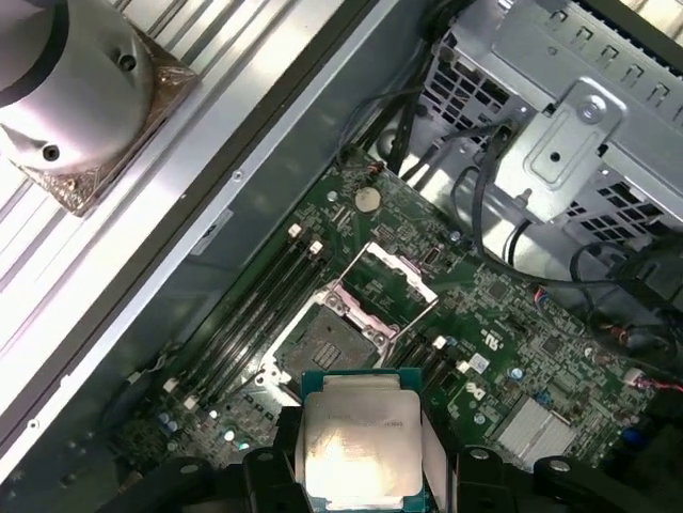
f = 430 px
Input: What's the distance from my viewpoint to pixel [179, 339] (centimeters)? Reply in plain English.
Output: From where the picture was taken, pixel [179, 339] is about 32.3 cm away.
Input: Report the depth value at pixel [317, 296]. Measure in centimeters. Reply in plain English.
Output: The distance from the camera to pixel [317, 296] is 32.7 cm.
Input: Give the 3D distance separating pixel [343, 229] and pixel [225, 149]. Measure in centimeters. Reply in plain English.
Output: The distance of pixel [343, 229] from pixel [225, 149] is about 15.8 cm.
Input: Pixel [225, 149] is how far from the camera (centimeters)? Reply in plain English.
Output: The distance from the camera to pixel [225, 149] is 18.4 cm.
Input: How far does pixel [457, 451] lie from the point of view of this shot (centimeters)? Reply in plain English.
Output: The camera sees pixel [457, 451] at a depth of 11.8 cm.
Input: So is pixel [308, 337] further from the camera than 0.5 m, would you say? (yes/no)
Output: no
